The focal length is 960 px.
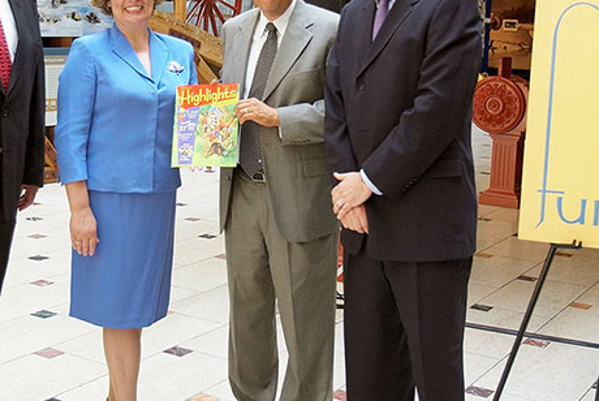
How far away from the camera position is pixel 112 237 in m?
3.17

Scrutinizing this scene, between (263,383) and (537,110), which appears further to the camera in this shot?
(263,383)

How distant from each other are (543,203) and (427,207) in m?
0.31

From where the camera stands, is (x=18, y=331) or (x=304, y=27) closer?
(x=304, y=27)

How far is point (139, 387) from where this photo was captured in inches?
161

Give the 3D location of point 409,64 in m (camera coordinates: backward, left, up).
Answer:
(-2.74, -0.31, 0.38)

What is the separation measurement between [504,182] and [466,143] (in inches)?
255

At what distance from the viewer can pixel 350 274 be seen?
119 inches

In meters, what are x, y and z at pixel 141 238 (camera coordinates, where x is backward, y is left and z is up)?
(-3.19, 0.53, -0.13)

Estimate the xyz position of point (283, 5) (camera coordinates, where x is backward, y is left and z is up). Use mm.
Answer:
(-3238, 55, 659)

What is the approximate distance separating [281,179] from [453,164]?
2.17 feet

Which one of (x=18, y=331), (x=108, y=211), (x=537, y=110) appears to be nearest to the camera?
(x=537, y=110)

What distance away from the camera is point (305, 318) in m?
3.30

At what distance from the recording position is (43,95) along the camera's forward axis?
327 cm

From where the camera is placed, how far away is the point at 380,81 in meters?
2.78

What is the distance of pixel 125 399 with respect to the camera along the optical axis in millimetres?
3324

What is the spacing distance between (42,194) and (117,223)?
578cm

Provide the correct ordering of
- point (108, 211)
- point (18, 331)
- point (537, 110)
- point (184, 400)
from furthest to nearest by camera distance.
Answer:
point (18, 331) > point (184, 400) > point (108, 211) > point (537, 110)

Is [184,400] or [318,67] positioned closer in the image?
[318,67]

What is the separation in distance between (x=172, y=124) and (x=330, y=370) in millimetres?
1006

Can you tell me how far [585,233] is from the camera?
8.58 ft

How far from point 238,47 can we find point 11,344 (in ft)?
6.79

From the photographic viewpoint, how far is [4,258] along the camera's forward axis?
128 inches
